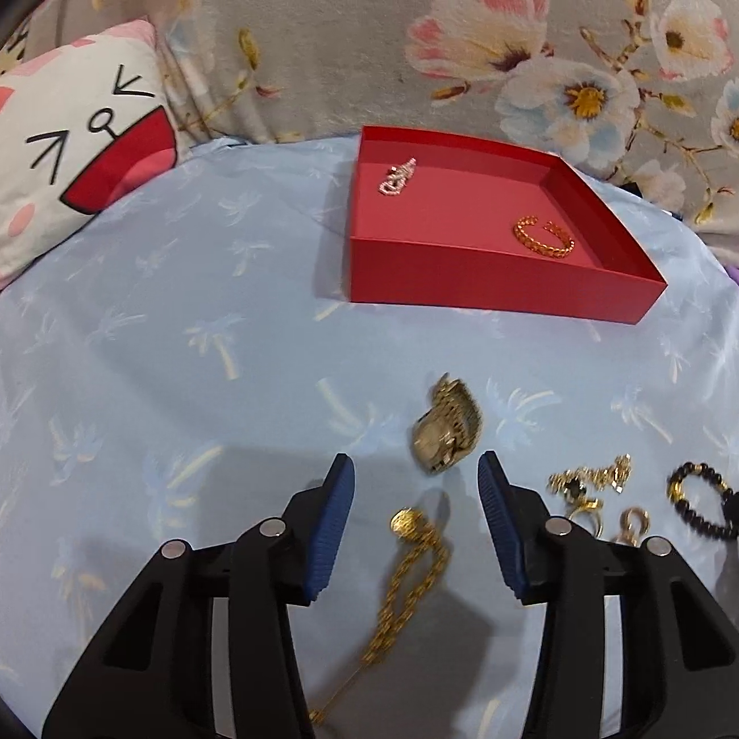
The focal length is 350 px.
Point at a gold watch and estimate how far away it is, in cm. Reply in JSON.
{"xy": [448, 435], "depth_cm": 14.2}
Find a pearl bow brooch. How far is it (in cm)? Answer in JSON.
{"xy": [397, 176], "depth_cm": 31.2}
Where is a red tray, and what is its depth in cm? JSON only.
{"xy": [499, 284], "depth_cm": 21.0}
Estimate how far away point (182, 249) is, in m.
0.231
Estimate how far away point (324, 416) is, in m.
0.158
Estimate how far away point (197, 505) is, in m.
0.118
